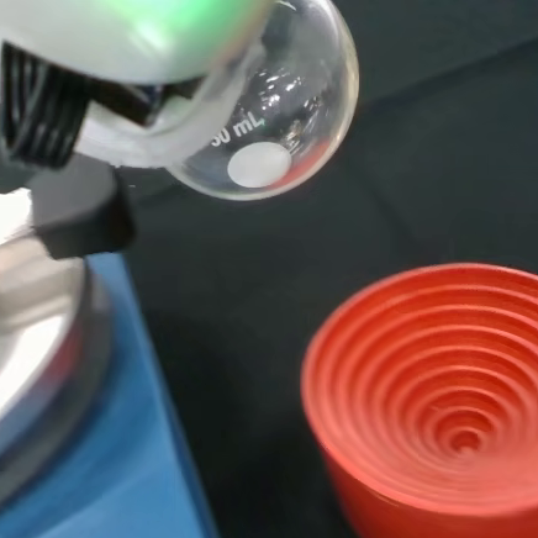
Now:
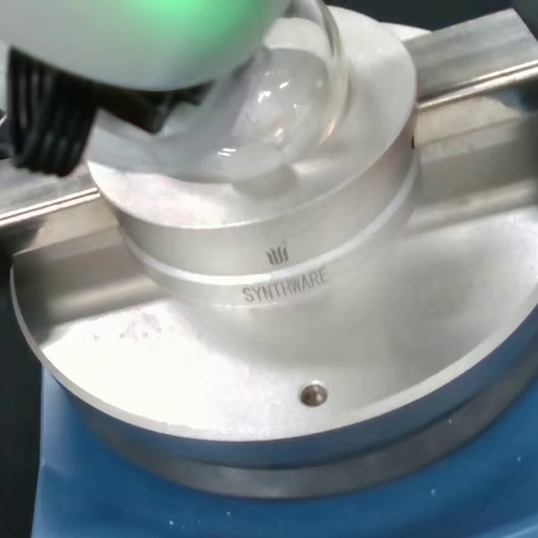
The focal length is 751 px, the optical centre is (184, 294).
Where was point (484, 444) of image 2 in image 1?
[37, 495]
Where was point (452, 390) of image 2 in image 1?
out of view
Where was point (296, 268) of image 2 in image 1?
out of view
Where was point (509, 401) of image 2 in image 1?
[46, 460]
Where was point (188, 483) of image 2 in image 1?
out of view
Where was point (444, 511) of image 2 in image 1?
out of view
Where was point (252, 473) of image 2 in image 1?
out of view
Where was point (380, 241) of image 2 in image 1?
out of view
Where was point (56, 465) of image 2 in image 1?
out of view
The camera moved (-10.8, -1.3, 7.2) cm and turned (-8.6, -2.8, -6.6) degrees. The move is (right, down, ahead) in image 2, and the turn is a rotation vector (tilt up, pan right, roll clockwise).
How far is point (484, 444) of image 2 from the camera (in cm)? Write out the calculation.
Same point in image 1: (37, 495)
Lens distortion: small
Corrected for the turn = (37, 495) rotated by (8.6, 2.8, 6.6) degrees = (63, 362)
Parallax in x = 63 - 484 = -421 px
Pixels from centre = 63 - 184 = -121 px
Depth = (focal length * move right - pixels from centre * move ahead) / parallax = (751 * (-10.8) - (-121) * 7.2) / (-421) = (-8110.8 - (-871.2)) / (-421) = -7239.6 / (-421) = 17.2 cm
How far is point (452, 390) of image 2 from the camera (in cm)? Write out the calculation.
Same point in image 1: out of view, so can't triangulate
Depth by eye ~ 15.3 cm
